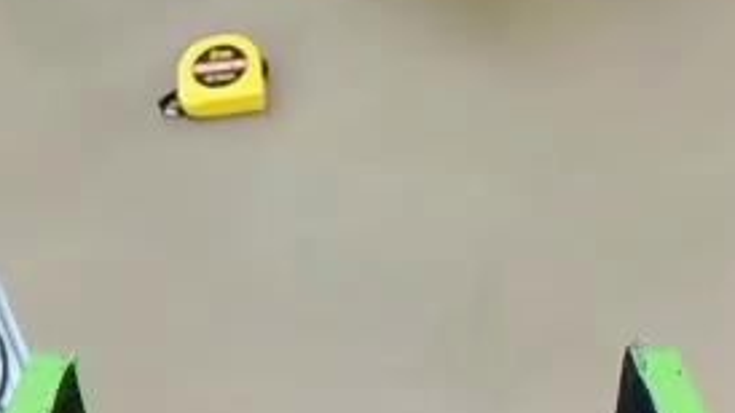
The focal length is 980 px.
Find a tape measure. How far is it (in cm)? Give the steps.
Location: (221, 71)
Edges: (178, 76), (266, 76)
Apparent span = 266 - 178 = 88 px
Real span ~ 6.2 cm
Depth = focal length * real span / apparent span = 980 * 6.2 / 88 = 69.0 cm
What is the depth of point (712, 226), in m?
0.58
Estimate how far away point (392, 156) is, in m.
0.63
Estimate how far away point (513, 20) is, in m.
0.69
